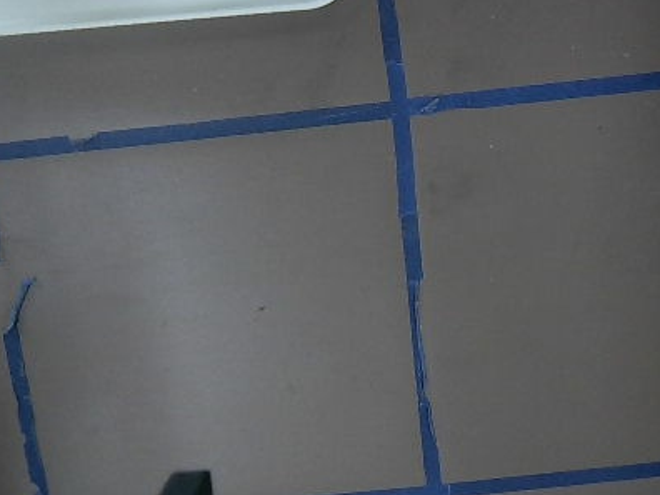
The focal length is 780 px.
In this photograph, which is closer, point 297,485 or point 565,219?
point 565,219

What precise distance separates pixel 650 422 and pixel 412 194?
0.203m

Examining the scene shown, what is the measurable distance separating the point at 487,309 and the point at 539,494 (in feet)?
0.407

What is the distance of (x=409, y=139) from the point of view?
43.9 centimetres

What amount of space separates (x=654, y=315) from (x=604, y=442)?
0.085m

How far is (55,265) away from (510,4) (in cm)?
30.1

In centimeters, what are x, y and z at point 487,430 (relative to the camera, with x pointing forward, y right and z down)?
(47.4, 9.6, 11.2)

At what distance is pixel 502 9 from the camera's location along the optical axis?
420mm

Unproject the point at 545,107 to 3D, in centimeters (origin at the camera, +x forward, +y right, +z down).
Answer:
(43.0, 12.2, -7.9)

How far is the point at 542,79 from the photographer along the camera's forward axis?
42.6cm

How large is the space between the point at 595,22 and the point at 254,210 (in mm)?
221

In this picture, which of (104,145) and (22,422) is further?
(22,422)

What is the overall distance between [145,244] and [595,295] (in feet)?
0.872

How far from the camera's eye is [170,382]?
0.479m

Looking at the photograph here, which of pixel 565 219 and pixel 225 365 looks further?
pixel 225 365

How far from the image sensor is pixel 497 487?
18.98 inches

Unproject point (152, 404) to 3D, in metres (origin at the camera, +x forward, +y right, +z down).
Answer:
(0.483, -0.106, 0.094)

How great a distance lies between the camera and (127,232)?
46.0cm

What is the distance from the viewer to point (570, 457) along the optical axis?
0.475 m

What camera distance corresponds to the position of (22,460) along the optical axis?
0.496 meters

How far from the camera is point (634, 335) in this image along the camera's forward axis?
0.455 m
